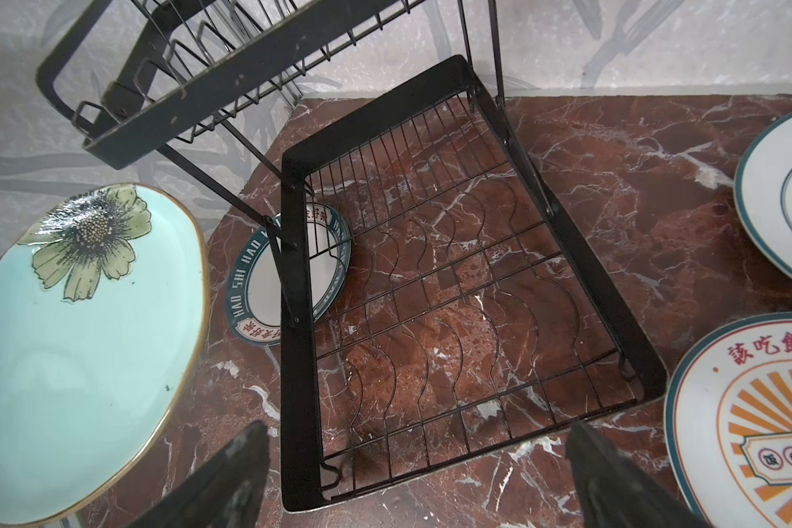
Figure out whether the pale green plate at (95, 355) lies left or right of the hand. left
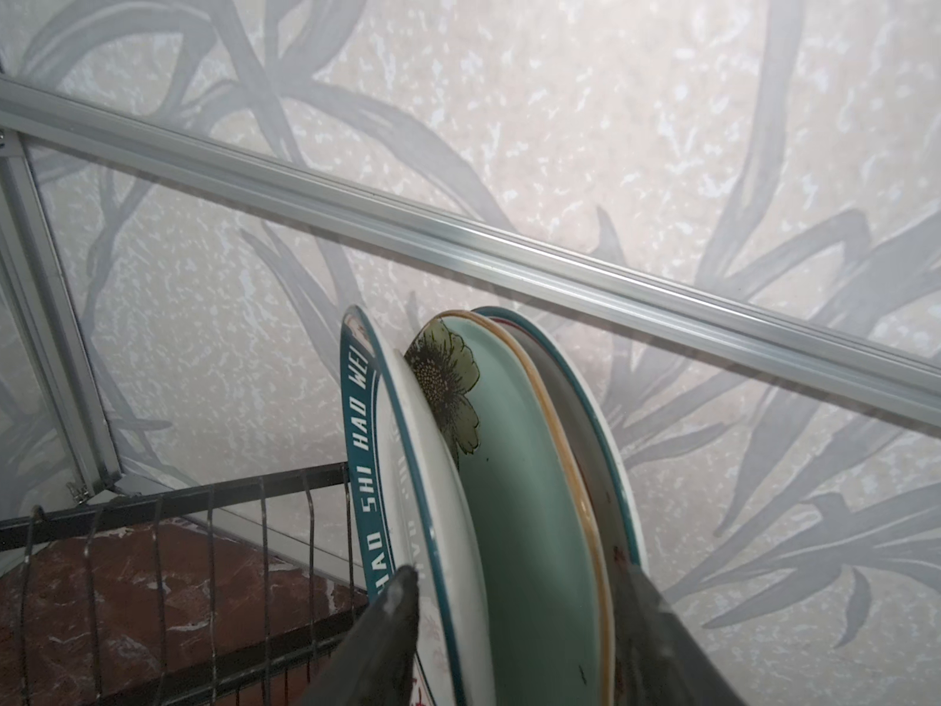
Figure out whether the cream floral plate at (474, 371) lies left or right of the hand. left
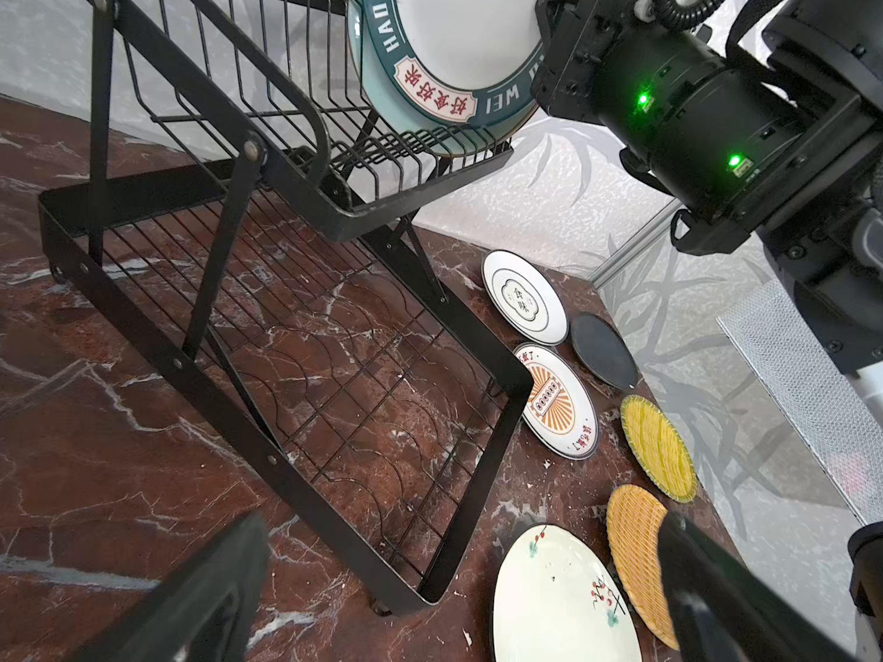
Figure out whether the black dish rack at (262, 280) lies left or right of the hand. left
